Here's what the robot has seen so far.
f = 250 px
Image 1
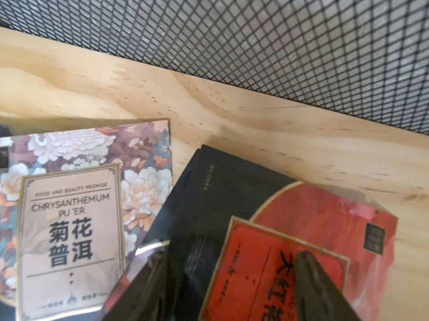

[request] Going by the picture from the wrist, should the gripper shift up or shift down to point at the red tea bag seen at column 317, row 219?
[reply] up
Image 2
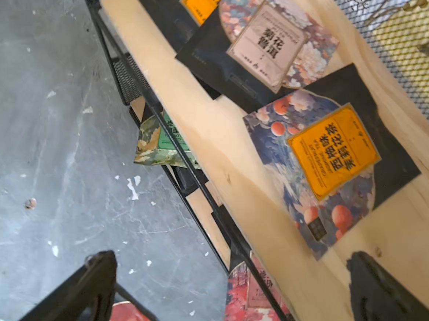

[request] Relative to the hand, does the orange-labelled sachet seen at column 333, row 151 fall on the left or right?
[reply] right
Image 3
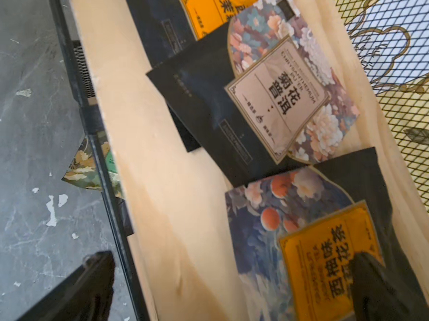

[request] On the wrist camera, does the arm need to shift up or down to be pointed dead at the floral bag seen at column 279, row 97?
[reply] up
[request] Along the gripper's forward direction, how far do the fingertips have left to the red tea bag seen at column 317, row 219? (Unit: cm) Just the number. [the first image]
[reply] 0.8
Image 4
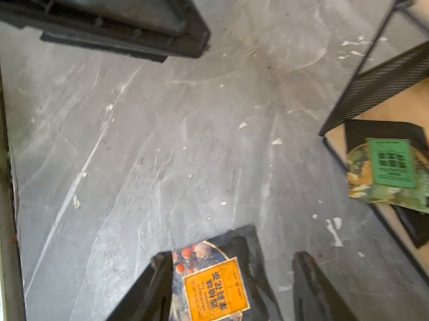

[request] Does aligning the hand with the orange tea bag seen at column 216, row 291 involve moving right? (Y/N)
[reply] N.
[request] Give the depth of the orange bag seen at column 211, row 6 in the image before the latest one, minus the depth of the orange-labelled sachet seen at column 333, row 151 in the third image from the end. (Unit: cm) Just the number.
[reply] -3.7
